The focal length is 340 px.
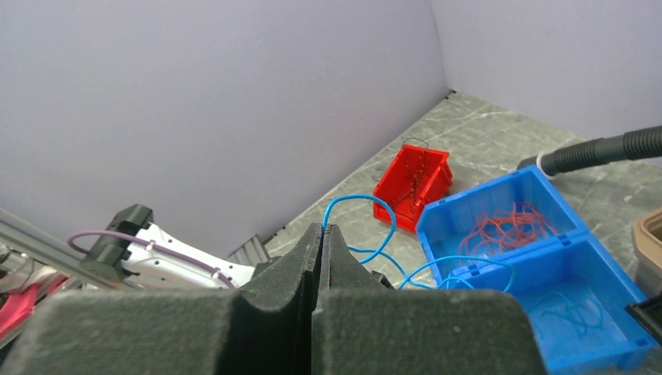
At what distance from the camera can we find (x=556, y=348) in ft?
1.655

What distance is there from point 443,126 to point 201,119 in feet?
1.987

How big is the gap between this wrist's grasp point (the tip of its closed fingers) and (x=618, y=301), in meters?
0.517

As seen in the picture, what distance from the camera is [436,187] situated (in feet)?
2.356

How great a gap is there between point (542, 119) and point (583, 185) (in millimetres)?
204

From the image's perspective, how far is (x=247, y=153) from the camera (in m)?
0.807

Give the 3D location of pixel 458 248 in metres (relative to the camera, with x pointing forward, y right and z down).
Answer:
(0.667, 0.240, 0.124)

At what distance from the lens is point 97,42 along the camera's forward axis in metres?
0.573

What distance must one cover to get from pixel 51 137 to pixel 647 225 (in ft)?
3.033

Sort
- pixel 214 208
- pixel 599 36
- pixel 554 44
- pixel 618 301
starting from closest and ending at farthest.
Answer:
1. pixel 618 301
2. pixel 599 36
3. pixel 554 44
4. pixel 214 208

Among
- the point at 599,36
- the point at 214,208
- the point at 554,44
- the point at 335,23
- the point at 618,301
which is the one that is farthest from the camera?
the point at 214,208

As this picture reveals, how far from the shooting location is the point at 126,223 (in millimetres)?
472

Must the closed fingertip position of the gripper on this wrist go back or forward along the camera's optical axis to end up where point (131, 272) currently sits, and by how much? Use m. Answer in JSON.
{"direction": "forward", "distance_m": 0.333}

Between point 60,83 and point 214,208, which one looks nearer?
point 60,83

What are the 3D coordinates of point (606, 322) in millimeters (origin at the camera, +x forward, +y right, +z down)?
(497, 401, 202)

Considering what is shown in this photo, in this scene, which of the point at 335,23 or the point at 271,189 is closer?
the point at 335,23

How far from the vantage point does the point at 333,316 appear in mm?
32

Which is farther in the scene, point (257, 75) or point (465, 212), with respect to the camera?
point (257, 75)

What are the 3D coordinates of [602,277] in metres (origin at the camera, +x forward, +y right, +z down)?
(0.478, 0.379, 0.131)

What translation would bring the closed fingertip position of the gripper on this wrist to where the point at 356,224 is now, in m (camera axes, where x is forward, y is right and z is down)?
(0.675, 0.053, 0.075)

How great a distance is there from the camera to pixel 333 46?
78.3 cm

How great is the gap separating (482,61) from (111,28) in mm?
789

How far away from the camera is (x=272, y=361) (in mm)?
53

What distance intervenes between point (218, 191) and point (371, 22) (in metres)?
0.546

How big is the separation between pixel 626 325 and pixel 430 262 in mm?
282

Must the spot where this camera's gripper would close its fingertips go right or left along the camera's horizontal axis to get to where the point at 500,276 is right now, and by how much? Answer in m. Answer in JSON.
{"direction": "right", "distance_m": 0.259}

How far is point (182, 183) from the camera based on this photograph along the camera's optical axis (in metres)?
0.767
